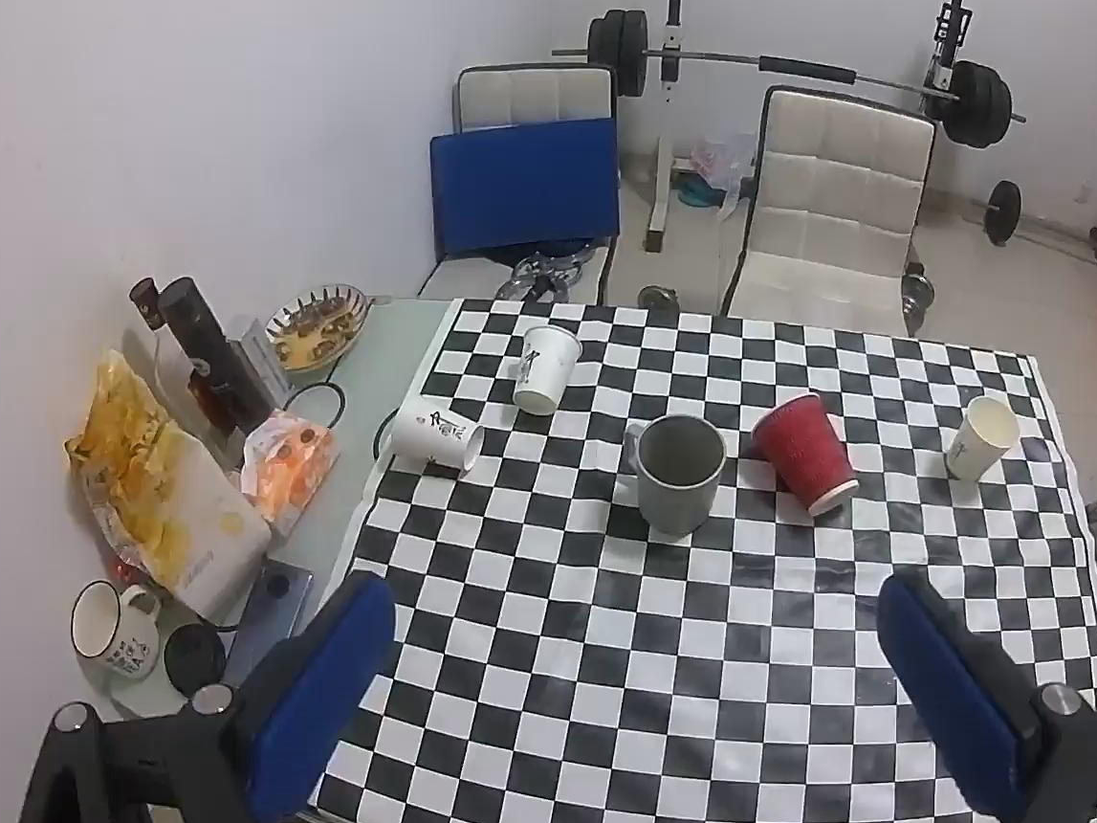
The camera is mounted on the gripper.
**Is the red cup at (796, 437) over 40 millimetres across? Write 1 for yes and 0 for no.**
1

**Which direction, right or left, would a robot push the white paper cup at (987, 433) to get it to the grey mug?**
Left

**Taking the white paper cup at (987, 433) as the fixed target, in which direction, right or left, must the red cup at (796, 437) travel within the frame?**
Right

